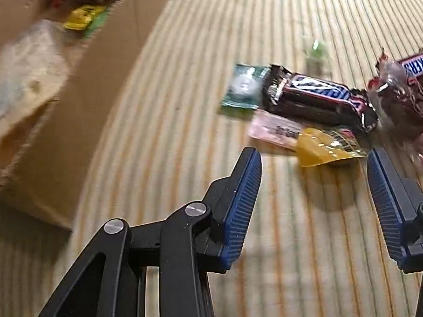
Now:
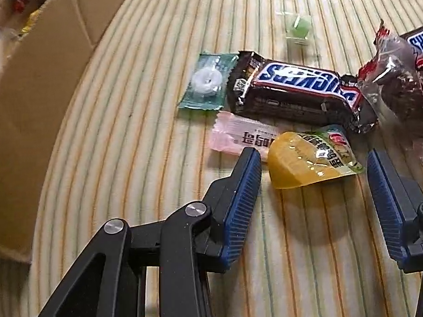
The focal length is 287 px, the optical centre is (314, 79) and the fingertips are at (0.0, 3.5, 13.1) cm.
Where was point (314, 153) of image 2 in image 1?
[331, 142]
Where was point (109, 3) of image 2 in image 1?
[152, 12]
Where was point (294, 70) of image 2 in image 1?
[315, 82]
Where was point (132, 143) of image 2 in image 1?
[181, 131]
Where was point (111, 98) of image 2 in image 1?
[159, 94]
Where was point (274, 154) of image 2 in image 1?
[301, 142]
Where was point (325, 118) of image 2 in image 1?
[338, 120]
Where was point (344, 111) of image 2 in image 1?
[353, 115]
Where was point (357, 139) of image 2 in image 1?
[361, 136]
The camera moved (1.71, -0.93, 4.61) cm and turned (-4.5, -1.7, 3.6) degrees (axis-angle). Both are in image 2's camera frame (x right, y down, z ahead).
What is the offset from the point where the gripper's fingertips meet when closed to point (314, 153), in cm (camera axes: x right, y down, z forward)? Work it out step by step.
Match in image 1: (331, 142)
Lens distortion: small
Without the rotation = (331, 142) rotated by (4.5, 1.7, -3.6) degrees = (342, 117)
Shift in y = 117 - 153 = -36 px
Pixels from centre = 117 - 79 = 38 px
Depth = (focal length * move down - pixels from centre * move ahead) / shift = (287 * (-0.93) - 38 * 4.61) / (-36) = (-266.91 - 175.18) / (-36) = -442.09 / (-36) = 12.3 cm
Right of the camera = (x - centre x) * depth / focal length = (314 - 314) * 12.3 / 287 = 0.0 cm
Down from the camera = (y - centre y) * depth / focal length = (153 - 79) * 12.3 / 287 = 3.2 cm
From the fingertips = (right, down, depth) - fingertips = (0.0, 3.2, 12.3) - (0.0, 3.5, 13.1) = (0.0, -0.3, -0.8) cm
Between the fingers? yes
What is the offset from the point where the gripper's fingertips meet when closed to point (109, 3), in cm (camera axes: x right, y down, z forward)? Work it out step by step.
Match in image 1: (152, 12)
Lens distortion: too large to triangulate
Depth by eye: about 17.3 cm
Right of the camera: about -15.7 cm
Down from the camera: about -5.8 cm
From the fingertips = (right, down, depth) - fingertips = (-15.7, -5.8, 17.3) - (0.0, 3.5, 13.1) = (-15.7, -9.3, 4.2) cm
Between the fingers? no
